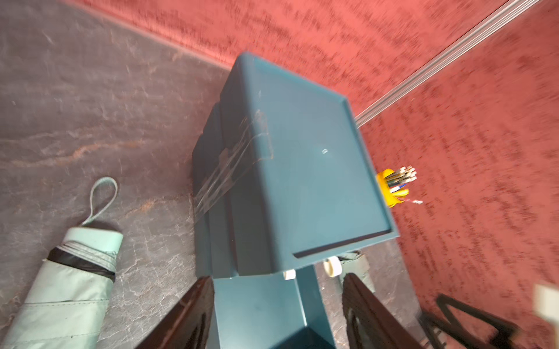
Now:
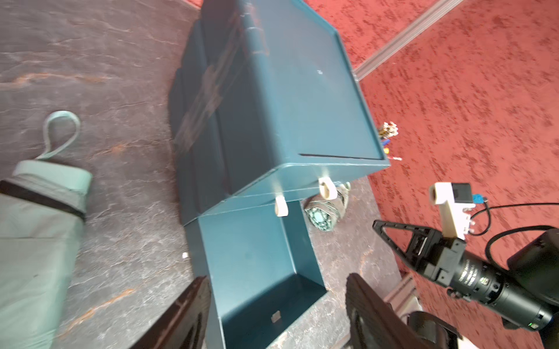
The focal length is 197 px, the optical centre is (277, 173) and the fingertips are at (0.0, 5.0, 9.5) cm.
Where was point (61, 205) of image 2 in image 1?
[97, 268]
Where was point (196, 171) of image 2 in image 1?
[211, 235]
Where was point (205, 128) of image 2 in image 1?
[220, 202]
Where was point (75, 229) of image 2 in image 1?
[106, 290]
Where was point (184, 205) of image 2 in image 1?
[200, 259]
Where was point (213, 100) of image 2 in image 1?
[227, 181]
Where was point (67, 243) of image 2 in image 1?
[98, 305]
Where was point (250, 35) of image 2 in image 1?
[257, 142]
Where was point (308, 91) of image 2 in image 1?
[311, 178]
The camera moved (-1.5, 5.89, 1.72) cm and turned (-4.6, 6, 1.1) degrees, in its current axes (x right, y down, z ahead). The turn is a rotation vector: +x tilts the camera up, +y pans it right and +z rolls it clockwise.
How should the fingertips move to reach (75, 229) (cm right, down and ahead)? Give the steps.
Same point in image 1: (106, 290)
Lens distortion: small, but non-square pixels can throw off triangulation
Depth ≈ 19.3 cm
Right of the camera ≈ -19.9 cm
Down from the camera ≈ 5.2 cm
From the fingertips = (right, down, depth) - fingertips = (-19.9, 5.2, 19.3) - (0.0, 5.0, 9.5) = (-19.9, 0.2, 9.8) cm
Between the fingers? no
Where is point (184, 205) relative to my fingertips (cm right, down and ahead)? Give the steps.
Same point in image 1: (200, 259)
Lens distortion: small, but non-square pixels can throw off triangulation
Depth ≈ 26.3 cm
Right of the camera ≈ -12.4 cm
Down from the camera ≈ 4.0 cm
From the fingertips = (right, down, depth) - fingertips = (-12.4, 4.0, 26.3) - (0.0, 5.0, 9.5) = (-12.4, -1.0, 16.8) cm
Between the fingers? no
